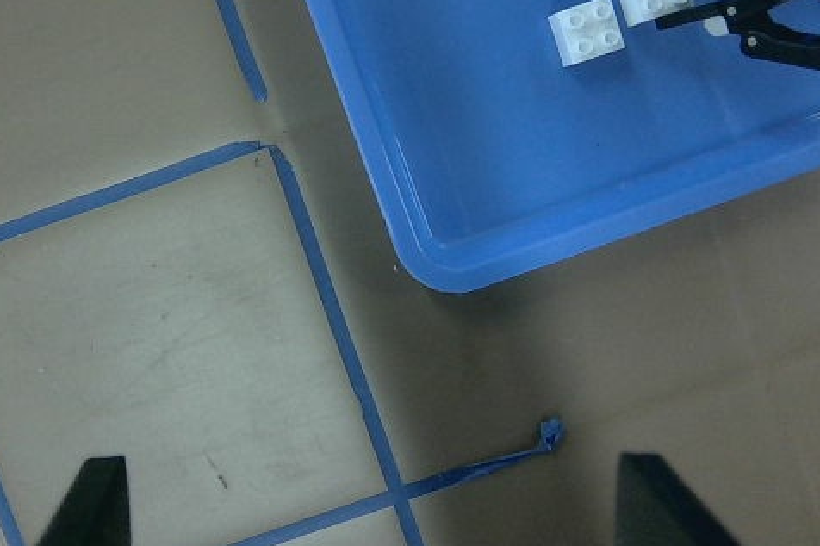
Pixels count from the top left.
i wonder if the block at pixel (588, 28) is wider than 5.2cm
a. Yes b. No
b.
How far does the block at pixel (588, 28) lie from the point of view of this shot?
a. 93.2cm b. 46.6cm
b.
